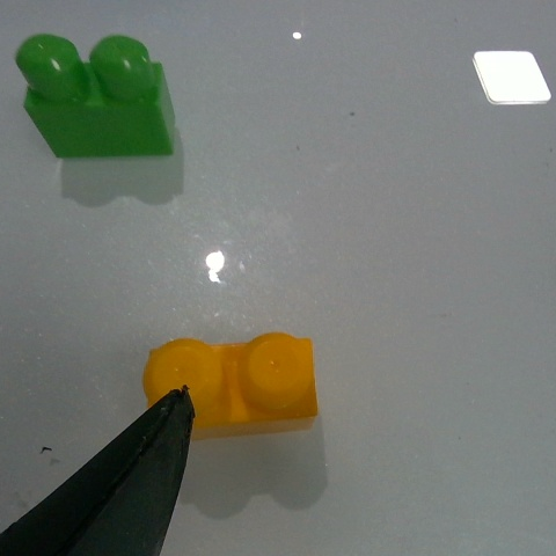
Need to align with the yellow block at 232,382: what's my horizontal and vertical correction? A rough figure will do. 42 mm left, 45 mm down
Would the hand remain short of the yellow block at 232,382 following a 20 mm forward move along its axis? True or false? true
